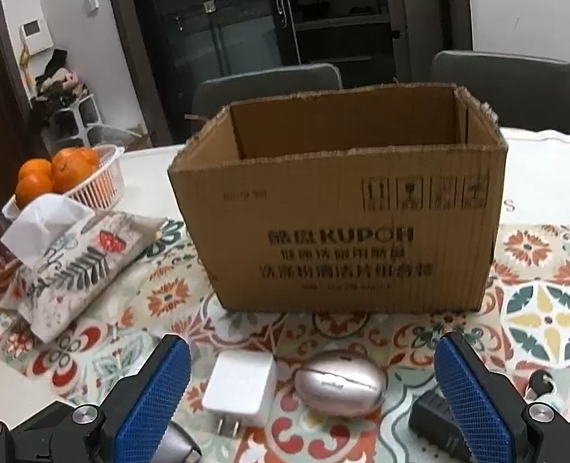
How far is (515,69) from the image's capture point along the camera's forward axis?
62.8cm

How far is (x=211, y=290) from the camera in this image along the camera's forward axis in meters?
0.36

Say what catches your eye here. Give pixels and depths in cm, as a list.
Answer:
- cardboard box (342, 241): 25.0 cm
- black adapter (434, 420): 18.7 cm

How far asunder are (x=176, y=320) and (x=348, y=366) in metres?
0.18

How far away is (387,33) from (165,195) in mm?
2993

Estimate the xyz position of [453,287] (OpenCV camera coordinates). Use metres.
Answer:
(0.129, 0.042, 0.258)

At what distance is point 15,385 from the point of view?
297 millimetres

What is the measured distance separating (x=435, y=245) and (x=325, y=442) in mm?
153

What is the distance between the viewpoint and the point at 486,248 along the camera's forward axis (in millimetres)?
230

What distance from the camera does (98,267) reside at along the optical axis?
0.39 m

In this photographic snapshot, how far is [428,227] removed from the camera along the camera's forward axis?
0.749 feet

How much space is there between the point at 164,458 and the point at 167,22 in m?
1.83

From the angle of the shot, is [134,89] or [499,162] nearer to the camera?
[499,162]

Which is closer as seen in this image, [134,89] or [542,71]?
[542,71]

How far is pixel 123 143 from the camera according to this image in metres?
1.70

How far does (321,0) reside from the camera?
2.91m

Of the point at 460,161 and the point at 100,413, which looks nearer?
the point at 100,413

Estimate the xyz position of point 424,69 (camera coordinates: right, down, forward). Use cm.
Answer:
(60.7, -72.7, 143.7)
